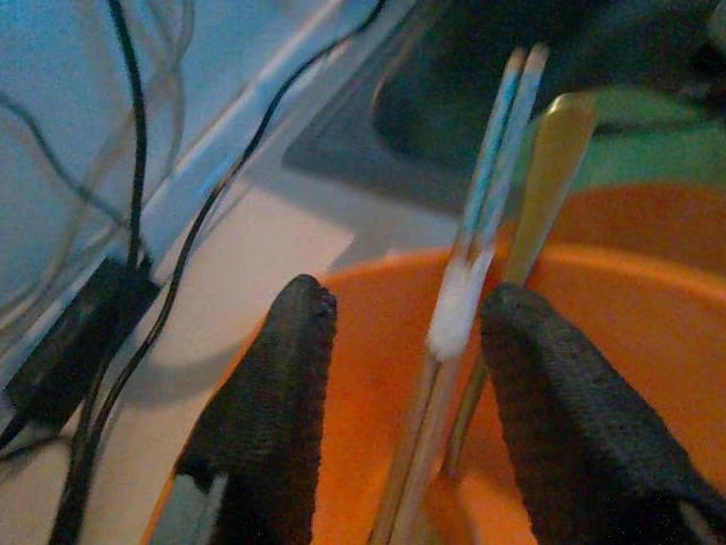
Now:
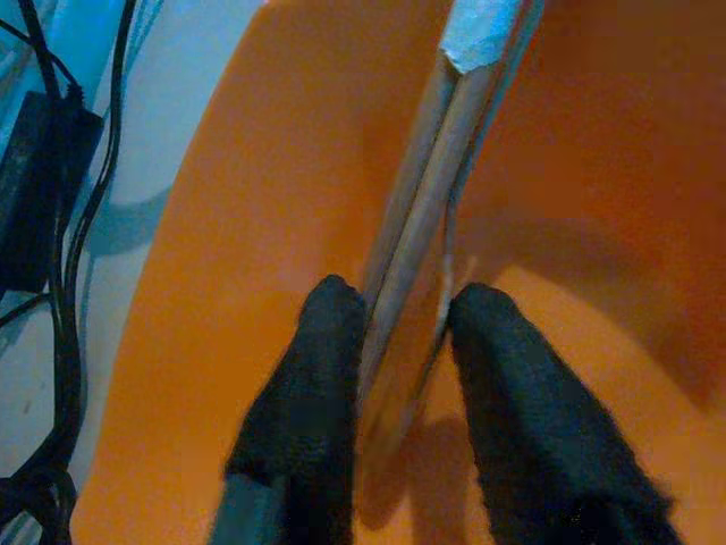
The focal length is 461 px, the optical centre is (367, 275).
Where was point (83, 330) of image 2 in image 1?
[91, 479]
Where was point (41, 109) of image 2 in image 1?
[116, 270]
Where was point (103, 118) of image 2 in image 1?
[162, 286]
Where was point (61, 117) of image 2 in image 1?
[129, 281]
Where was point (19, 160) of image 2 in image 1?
[83, 310]
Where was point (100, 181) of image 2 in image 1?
[147, 340]
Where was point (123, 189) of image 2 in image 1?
[165, 350]
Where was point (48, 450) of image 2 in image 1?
out of view
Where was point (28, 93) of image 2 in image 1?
[108, 256]
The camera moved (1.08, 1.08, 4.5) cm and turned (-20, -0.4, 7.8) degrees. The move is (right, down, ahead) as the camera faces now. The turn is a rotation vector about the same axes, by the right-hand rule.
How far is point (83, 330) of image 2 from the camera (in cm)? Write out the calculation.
Same point in image 1: (91, 479)
Lens distortion: small
With the camera's turn undone = (91, 479) rotated by (20, 0.4, -7.8) degrees = (138, 337)
Parallax in x = 138 - 83 = 55 px
Pixels from centre = 138 - 367 = -229 px
Depth = (focal length * move right - pixels from centre * move ahead) / parallax = (461 * 1.08 - (-229) * 4.5) / 55 = (497.88 - (-1030.5)) / 55 = 1528.38 / 55 = 27.8 cm
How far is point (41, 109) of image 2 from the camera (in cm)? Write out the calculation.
Same point in image 1: (116, 270)
Lens distortion: small
With the camera's turn undone = (116, 270) rotated by (20, 0.4, -7.8) degrees = (97, 140)
Parallax in x = 97 - 41 = 56 px
Pixels from centre = 97 - 367 = -270 px
Depth = (focal length * move right - pixels from centre * move ahead) / parallax = (461 * 1.08 - (-270) * 4.5) / 56 = (497.88 - (-1215)) / 56 = 1712.88 / 56 = 30.6 cm
